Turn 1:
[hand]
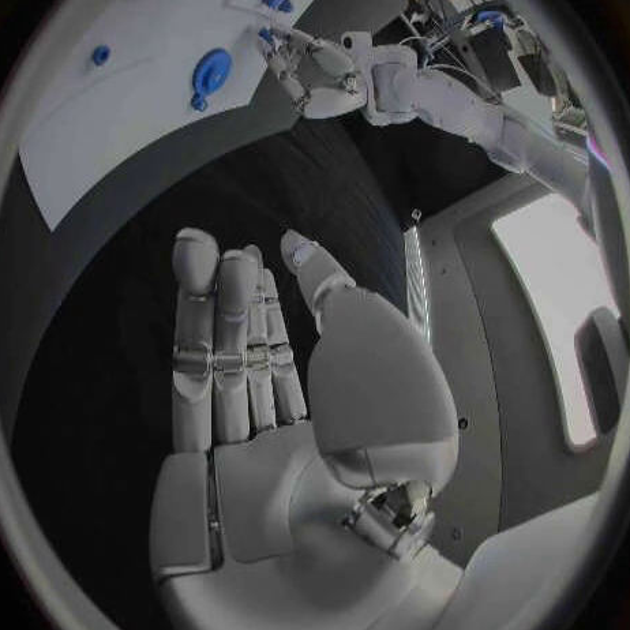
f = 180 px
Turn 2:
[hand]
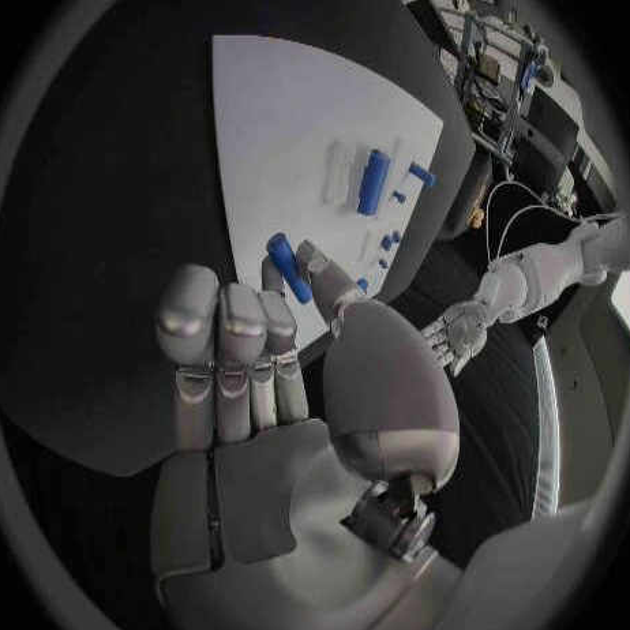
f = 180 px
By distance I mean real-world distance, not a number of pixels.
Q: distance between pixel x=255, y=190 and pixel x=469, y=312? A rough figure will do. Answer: 0.4 m
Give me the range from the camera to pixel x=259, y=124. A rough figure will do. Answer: 0.1 m
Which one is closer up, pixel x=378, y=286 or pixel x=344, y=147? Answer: Pixel x=344, y=147
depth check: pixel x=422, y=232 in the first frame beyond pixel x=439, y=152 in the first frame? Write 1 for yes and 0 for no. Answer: 1
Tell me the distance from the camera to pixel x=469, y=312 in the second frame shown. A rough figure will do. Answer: 0.3 m
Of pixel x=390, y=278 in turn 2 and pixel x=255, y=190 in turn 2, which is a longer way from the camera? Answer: Pixel x=390, y=278 in turn 2
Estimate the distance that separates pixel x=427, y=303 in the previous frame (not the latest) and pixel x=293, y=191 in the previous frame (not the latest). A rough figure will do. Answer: 1.7 m
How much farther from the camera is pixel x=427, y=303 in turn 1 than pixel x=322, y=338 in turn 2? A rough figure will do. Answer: 1.4 m
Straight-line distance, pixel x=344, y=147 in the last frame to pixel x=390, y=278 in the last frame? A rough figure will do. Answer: 0.5 m
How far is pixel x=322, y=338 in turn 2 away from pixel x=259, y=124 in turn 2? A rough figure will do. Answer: 0.4 m
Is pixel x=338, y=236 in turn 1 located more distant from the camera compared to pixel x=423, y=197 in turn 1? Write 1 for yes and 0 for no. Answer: 0
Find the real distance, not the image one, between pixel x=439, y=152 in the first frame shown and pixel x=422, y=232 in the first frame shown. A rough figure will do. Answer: 1.0 m
